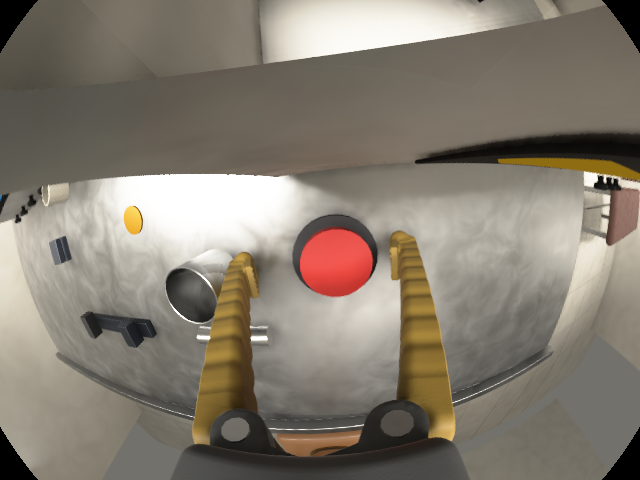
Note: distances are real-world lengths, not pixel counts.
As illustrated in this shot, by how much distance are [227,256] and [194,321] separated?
0.261ft

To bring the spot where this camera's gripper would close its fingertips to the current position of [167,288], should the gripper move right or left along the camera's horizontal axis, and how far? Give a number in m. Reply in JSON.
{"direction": "left", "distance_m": 0.149}

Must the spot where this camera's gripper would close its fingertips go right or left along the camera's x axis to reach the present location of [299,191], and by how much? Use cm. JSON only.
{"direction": "left", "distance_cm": 2.3}

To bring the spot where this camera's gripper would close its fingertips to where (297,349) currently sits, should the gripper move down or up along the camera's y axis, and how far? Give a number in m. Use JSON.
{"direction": "down", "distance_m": 0.126}

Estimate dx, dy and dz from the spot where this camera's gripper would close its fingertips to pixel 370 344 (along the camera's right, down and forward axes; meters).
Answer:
(0.065, 0.119, 0.037)

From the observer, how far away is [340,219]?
219 millimetres

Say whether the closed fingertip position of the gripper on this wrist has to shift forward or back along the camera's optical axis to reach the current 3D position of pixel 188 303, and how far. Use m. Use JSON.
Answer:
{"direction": "back", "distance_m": 0.034}

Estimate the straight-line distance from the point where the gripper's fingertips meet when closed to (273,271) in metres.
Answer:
0.057

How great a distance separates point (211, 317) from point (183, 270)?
5.9 centimetres

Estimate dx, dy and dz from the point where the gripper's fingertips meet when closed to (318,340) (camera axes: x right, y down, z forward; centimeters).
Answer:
(-0.4, 10.9, 3.5)

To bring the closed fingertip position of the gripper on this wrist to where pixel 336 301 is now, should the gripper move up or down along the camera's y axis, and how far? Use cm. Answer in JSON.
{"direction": "down", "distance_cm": 5.1}

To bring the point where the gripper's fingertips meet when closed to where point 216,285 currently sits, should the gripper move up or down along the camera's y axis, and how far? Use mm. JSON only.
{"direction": "down", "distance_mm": 20}

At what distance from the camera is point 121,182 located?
0.214 m

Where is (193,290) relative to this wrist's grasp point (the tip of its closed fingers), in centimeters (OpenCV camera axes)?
(-14.3, 3.6, -1.7)

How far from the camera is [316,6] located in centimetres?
15.9

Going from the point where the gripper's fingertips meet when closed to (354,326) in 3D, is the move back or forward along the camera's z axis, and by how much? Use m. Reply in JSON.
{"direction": "forward", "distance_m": 0.029}

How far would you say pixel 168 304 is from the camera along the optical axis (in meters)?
0.260

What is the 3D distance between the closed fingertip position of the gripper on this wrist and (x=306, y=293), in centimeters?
4.7

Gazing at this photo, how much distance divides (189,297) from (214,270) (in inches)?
2.17

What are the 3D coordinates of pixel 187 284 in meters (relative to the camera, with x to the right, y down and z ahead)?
(-0.144, 0.048, 0.210)
